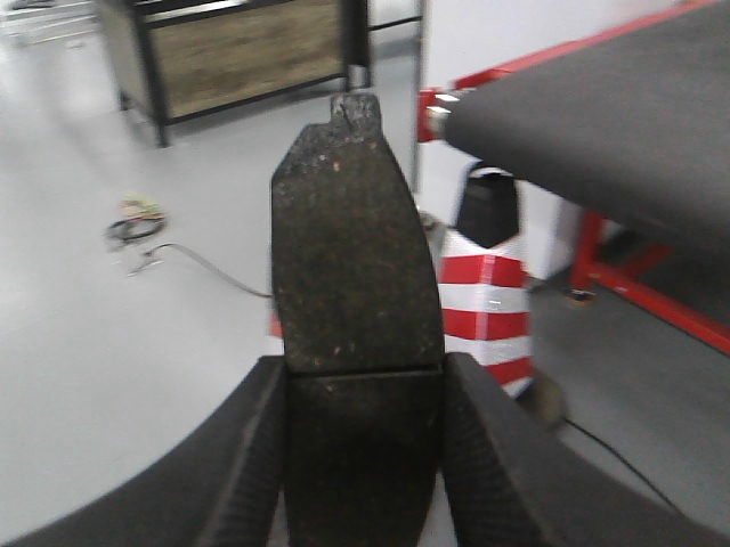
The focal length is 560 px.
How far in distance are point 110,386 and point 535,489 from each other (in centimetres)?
167.1

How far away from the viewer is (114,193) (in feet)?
7.997

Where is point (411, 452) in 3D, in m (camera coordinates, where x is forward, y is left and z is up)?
(0.116, -0.010, -0.041)

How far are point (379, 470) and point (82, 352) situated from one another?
1.766m

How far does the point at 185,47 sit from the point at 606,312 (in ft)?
6.847

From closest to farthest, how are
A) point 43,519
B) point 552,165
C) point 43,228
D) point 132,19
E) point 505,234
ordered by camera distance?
point 552,165, point 505,234, point 43,519, point 43,228, point 132,19

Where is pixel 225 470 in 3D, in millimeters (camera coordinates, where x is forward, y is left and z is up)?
(77, 19, -29)

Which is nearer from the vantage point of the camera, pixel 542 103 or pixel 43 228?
pixel 542 103

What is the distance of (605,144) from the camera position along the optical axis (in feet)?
2.545

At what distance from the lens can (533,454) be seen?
8.1cm

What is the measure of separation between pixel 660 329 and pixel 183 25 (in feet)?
7.342

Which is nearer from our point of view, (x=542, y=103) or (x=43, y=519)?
(x=542, y=103)

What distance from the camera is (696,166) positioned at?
0.702 m

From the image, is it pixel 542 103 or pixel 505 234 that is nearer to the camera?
pixel 542 103

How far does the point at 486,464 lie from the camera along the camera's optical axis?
0.279ft

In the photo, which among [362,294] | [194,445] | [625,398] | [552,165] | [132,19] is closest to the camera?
[194,445]

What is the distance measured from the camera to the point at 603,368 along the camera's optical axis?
5.032ft

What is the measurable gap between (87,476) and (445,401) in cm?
146.3

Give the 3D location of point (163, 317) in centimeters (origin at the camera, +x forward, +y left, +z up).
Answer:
(177.2, 62.7, -19.4)

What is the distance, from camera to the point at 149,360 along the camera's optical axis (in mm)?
1620

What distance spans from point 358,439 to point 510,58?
1387 mm

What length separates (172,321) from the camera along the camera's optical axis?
68.92 inches

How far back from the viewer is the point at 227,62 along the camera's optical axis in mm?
2714
